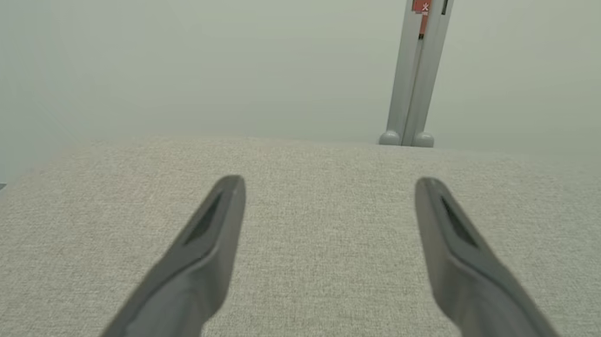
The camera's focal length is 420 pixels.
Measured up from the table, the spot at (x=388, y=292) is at 0.0 inches.
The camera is 8.6 inches above the table.
